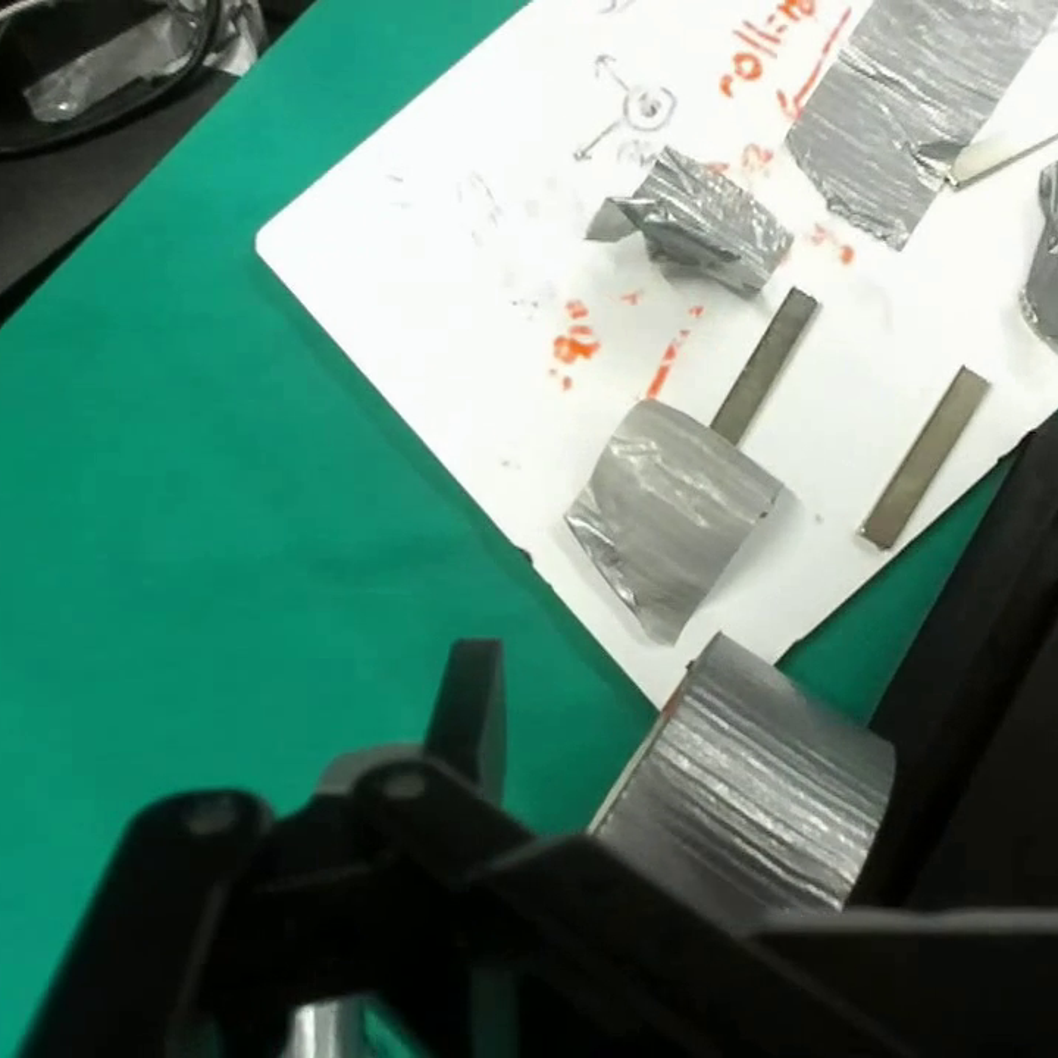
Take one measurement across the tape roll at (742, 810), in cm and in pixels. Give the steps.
Physical span ≈ 5.1 cm
Edges: (651, 733), (862, 869)
Span in pixels = √((862 - 651)² + (869 - 733)²) = 251 px
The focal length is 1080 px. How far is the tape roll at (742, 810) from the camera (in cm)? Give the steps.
Distance = focal length · physical span / span in pixels = 1080 · 5.1 / 251 = 21.9 cm
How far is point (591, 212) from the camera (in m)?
0.330
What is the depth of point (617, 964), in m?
0.082
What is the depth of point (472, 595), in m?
0.324
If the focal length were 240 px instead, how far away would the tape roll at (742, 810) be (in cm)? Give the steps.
Distance = focal length · physical span / span in pixels = 240 · 5.1 / 251 = 4.9 cm
